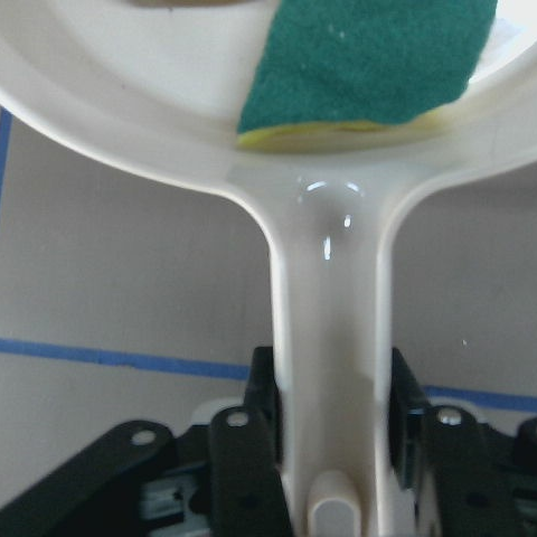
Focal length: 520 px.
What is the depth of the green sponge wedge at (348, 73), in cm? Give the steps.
Physical size ≈ 7.1 cm
Edges: (255, 73), (471, 73)
Size in pixels = 471 - 255 = 216 px
Distance = focal length · physical size / size in pixels = 520 · 7.1 / 216 = 17.1 cm
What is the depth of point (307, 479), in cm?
13.9
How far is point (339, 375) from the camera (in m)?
0.139
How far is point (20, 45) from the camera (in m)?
0.153
